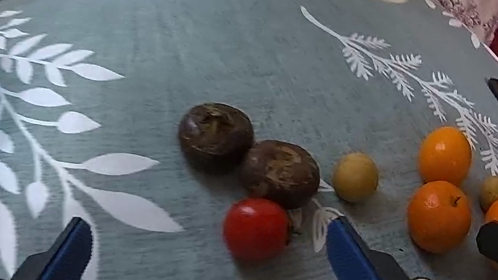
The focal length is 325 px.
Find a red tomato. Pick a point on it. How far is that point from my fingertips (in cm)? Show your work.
Where the fingertips would meet: at (206, 218), depth ≈ 13.1 cm
Red tomato: at (256, 229), depth ≈ 12.9 cm
Ahead = object depth - fingertip depth = 12.9 - 13.1 = -0.2 cm
Right of the fingertips ≈ 2.1 cm
Down from the fingertips ≈ 0.5 cm
Total distance = √(ahead² + right² + down²) = √((-0.2)² + 2.1² + 0.5²) = 2.2 cm
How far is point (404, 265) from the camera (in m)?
0.137
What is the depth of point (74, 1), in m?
0.303
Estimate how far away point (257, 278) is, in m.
0.136
